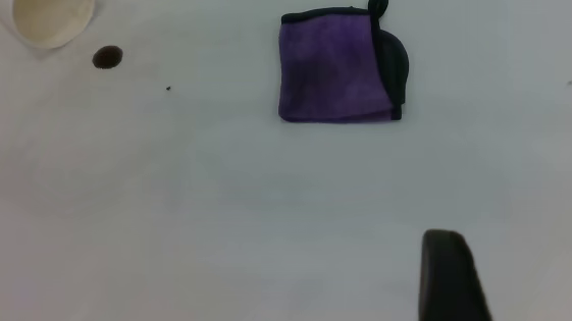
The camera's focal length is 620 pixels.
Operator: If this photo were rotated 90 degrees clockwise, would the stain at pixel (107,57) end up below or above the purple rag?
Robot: above
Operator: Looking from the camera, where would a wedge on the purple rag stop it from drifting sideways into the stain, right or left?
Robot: left
